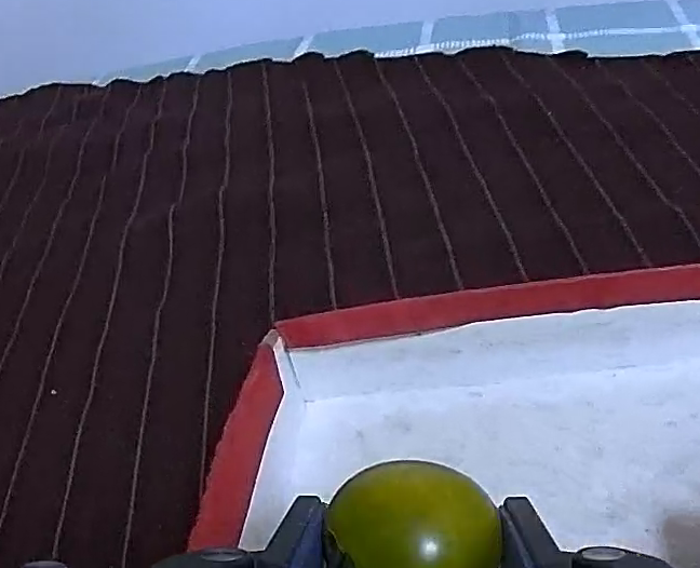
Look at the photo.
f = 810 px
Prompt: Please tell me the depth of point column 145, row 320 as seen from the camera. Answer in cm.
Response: 33.1 centimetres

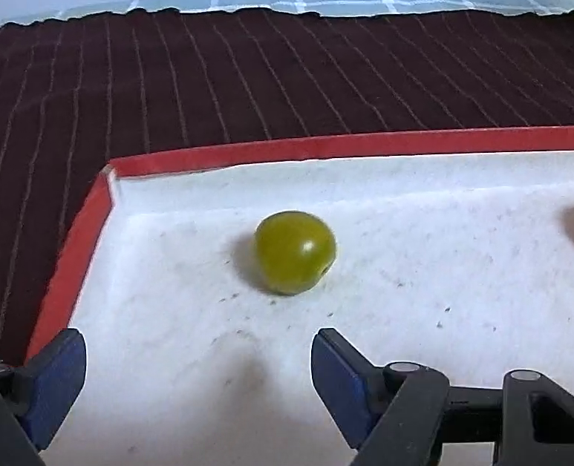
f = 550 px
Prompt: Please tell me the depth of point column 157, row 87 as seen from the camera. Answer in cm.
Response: 39.1 centimetres

